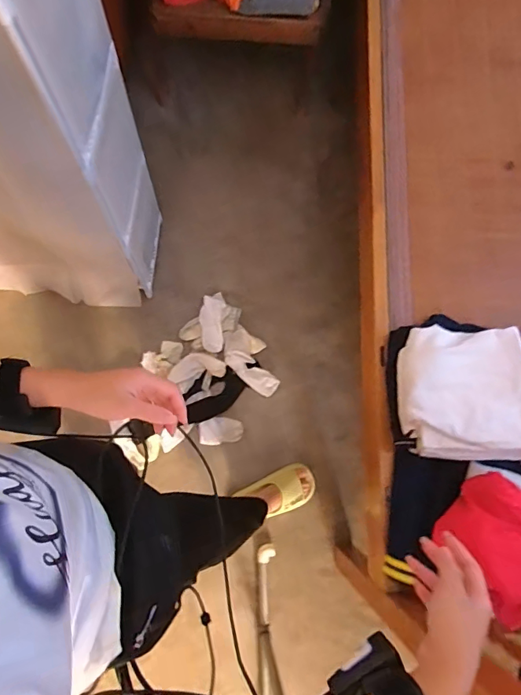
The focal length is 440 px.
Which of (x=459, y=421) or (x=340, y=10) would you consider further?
(x=340, y=10)

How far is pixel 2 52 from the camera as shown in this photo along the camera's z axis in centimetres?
48.6

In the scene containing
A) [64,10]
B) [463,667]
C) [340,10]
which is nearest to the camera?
[463,667]

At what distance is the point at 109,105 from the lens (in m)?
0.81

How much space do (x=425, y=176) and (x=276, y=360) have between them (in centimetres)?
60.3

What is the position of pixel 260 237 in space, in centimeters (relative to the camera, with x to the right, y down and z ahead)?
(-0.7, -35.8, 143.7)

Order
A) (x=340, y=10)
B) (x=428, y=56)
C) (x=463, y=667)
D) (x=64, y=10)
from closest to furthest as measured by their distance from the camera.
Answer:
1. (x=463, y=667)
2. (x=64, y=10)
3. (x=428, y=56)
4. (x=340, y=10)

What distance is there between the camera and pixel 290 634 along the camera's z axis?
1.15m

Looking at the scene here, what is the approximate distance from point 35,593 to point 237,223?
1320 mm

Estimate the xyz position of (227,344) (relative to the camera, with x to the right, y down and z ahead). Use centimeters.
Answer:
(-10.3, -0.9, 129.3)

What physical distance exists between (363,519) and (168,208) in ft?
3.60

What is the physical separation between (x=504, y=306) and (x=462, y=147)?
1.266 feet

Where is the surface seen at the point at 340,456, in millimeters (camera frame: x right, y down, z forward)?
(218, 309, 1269)

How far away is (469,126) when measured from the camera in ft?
3.57

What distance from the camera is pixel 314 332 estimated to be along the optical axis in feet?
4.38

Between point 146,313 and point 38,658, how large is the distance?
45.45 inches

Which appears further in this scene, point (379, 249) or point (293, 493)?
point (293, 493)

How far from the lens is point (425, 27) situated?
1159 mm

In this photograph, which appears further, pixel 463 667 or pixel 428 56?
pixel 428 56

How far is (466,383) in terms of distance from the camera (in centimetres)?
80.4

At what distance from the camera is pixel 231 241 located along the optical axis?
4.673 feet

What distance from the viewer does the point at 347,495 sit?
122.6cm

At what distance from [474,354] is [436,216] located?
359mm
